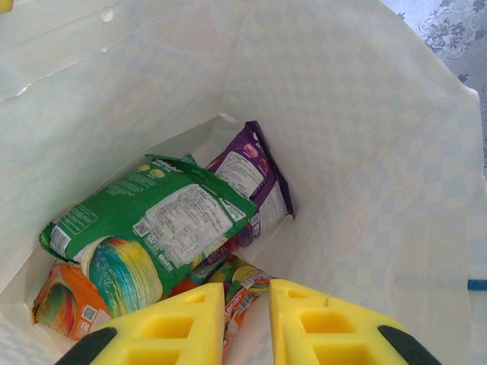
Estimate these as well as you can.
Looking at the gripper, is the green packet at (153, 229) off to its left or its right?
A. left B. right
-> A.
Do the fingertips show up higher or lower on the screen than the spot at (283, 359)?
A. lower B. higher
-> B.
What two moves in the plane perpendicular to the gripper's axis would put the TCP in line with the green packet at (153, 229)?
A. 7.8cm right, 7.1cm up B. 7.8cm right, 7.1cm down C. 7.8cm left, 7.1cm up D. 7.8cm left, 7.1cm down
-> D.
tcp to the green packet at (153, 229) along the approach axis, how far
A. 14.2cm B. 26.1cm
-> A.
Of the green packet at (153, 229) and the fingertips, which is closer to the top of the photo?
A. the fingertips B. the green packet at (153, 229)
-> B.
